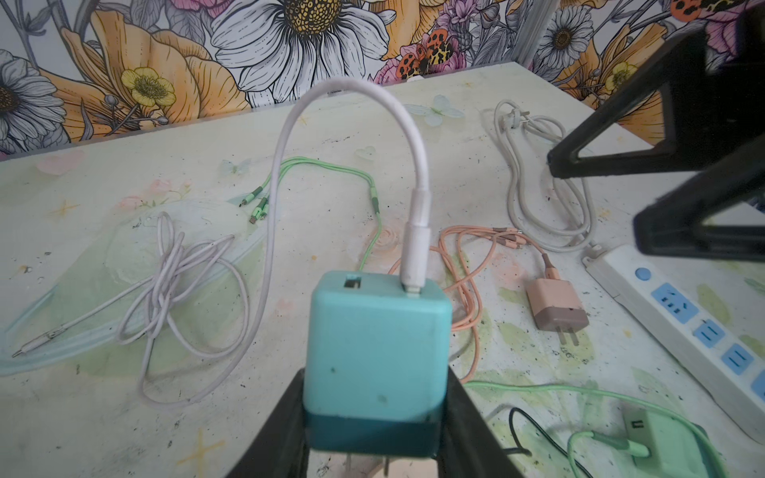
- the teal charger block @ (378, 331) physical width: 0.04 m
